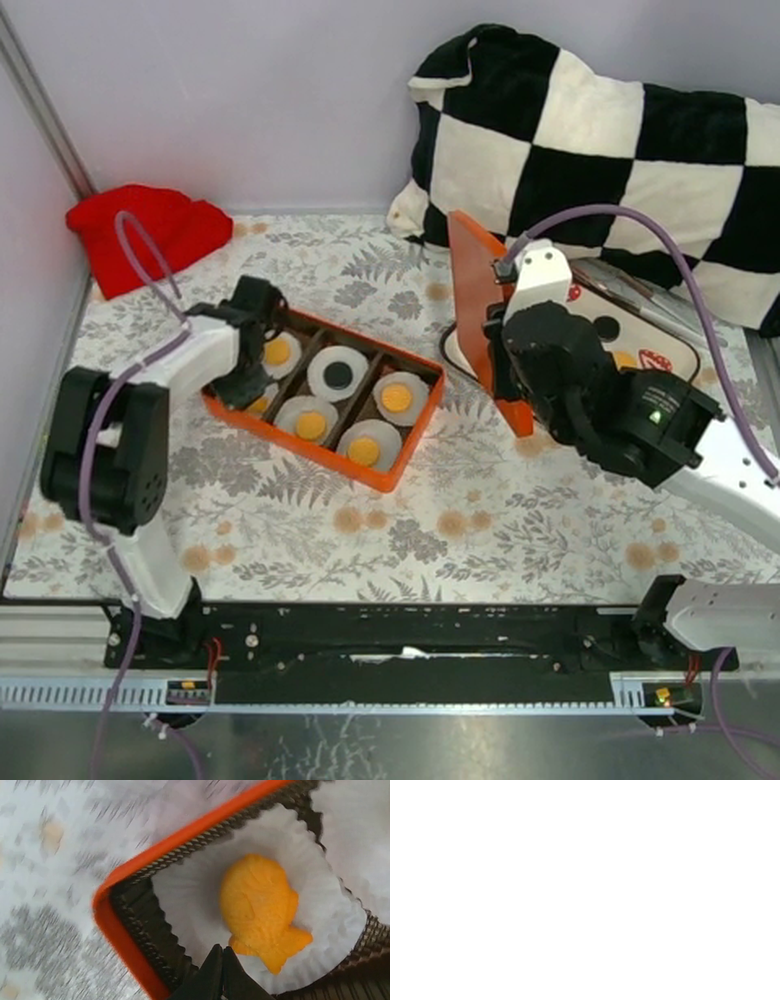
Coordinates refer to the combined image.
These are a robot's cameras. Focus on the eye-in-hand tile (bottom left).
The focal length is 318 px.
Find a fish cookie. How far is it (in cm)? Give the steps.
Pixel: (259, 909)
Edge pixels: (243, 857), (280, 969)
Apparent size = sqrt((280 - 243)^2 + (969 - 857)^2) = 118 px
Real size ≈ 5.6 cm
Depth = focal length * real size / apparent size = 318 * 5.6 / 118 = 15.1 cm
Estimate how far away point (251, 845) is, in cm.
14.3
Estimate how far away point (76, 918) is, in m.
0.180
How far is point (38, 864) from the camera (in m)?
0.169
